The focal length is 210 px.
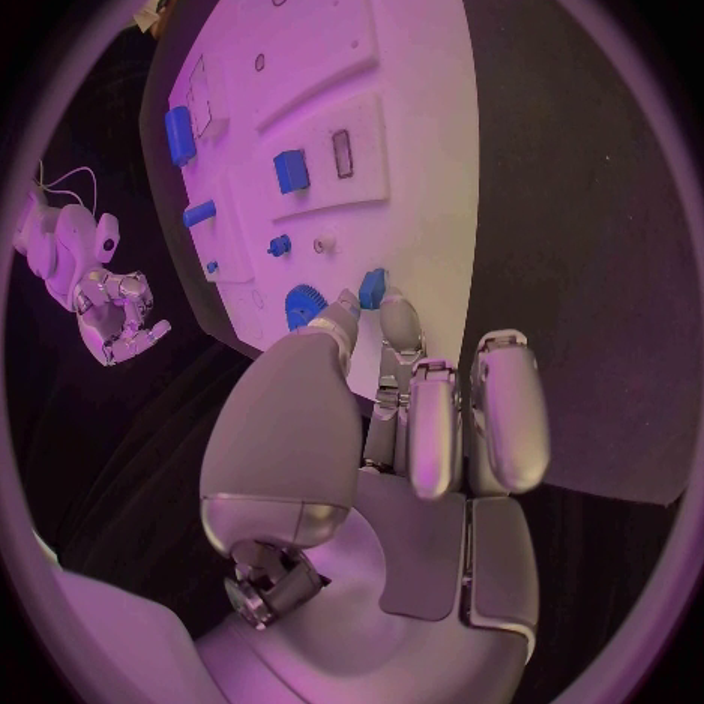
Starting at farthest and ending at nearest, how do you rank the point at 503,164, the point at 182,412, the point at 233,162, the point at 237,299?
the point at 182,412 → the point at 237,299 → the point at 233,162 → the point at 503,164

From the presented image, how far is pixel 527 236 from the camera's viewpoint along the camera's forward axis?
82mm

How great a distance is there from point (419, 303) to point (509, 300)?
64 mm

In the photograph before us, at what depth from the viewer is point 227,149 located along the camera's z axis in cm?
15.2

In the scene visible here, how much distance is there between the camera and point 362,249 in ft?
0.479

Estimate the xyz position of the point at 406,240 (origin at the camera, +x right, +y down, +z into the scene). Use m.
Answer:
(0.035, -0.058, 0.124)

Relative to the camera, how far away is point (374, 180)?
0.353 ft

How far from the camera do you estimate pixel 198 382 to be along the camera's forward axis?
2.953 feet

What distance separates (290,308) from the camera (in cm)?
20.5

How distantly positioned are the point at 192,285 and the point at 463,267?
0.599 m

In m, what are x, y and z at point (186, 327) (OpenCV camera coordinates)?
(-0.880, -0.103, 0.888)

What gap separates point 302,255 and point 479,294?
15.0 centimetres

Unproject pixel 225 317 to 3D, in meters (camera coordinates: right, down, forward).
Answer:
(-0.271, -0.060, 0.394)

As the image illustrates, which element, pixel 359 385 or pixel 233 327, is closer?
pixel 359 385

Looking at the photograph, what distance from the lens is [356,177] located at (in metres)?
0.112

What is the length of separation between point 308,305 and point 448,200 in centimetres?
13.9

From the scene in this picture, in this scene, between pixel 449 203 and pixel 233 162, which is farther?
pixel 233 162

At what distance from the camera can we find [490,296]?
113mm

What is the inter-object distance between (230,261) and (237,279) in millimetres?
22

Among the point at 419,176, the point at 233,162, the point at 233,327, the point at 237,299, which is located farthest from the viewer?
the point at 233,327

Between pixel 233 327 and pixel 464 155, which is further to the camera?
pixel 233 327

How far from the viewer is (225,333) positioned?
0.451 meters

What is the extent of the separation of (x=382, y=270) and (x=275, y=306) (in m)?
0.162
